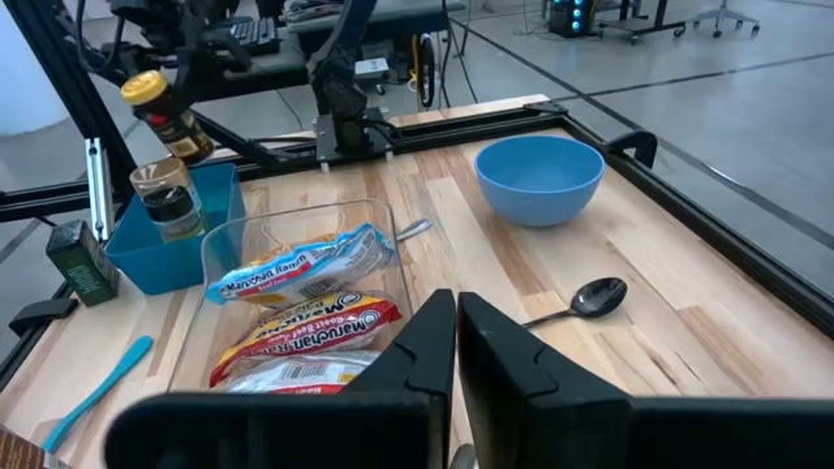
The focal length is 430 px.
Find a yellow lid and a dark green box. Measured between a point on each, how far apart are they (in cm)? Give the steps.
Yellow lid: pixel (146, 85), depth ≈ 46.8 cm
Dark green box: pixel (76, 254), depth ≈ 43.9 cm
Difference across the image ≈ 19.5 cm
Depth difference = 46.8 - 43.9 = 2.9 cm
Straight-line distance = sqrt(difference across the image^2 + depth difference^2) = sqrt(19.5^2 + 2.9^2) = 19.7 cm
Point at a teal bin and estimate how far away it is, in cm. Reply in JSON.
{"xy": [160, 265], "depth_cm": 45.3}
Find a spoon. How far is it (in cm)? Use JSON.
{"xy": [597, 298], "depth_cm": 39.0}
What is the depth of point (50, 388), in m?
0.388
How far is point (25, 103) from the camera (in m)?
3.599
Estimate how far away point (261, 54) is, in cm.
114.1
